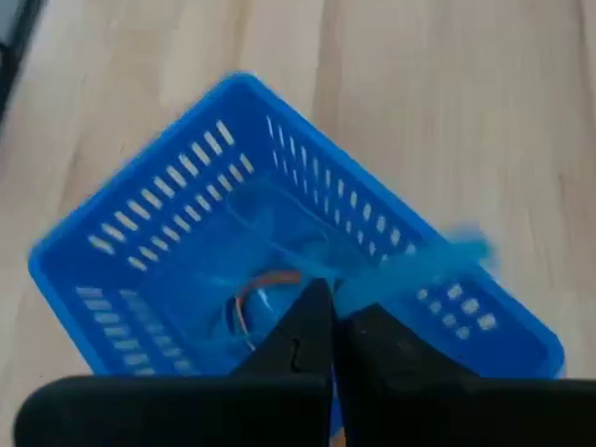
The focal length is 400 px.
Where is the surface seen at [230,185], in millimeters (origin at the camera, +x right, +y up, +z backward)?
(-33, 19, -197)

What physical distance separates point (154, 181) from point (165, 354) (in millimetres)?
72

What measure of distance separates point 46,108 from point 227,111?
156 mm

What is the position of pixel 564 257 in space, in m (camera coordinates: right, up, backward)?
(0.117, -0.015, -0.175)

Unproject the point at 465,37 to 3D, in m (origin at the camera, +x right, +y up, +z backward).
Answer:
(0.090, 0.100, -0.216)

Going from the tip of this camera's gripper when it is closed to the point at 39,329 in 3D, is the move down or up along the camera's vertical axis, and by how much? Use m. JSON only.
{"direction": "down", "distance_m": 0.035}

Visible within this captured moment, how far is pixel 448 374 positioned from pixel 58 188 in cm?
23.6

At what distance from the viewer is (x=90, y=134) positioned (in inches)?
9.29

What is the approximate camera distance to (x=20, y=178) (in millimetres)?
235

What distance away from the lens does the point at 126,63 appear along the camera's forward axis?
248mm

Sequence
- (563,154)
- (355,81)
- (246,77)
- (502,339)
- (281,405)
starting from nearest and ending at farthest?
1. (281,405)
2. (502,339)
3. (246,77)
4. (563,154)
5. (355,81)

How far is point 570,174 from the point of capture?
0.607ft

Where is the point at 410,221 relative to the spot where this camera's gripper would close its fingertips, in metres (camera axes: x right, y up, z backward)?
(0.028, 0.020, -0.028)

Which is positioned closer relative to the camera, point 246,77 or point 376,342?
point 376,342

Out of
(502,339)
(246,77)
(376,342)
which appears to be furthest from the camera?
(246,77)

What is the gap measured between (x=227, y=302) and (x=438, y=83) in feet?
0.508

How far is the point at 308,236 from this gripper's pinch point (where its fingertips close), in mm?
83

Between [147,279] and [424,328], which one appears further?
[147,279]

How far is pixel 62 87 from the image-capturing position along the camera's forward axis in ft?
0.823

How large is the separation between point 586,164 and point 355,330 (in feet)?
0.564

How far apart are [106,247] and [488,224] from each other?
0.170 m

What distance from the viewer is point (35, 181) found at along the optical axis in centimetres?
23.2

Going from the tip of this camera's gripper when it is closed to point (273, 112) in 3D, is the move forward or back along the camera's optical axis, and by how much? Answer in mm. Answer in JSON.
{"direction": "forward", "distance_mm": 45}

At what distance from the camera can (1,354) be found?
0.666 feet

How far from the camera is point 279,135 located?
166mm

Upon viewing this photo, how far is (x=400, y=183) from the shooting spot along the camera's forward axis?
0.197 metres

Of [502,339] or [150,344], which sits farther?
[150,344]
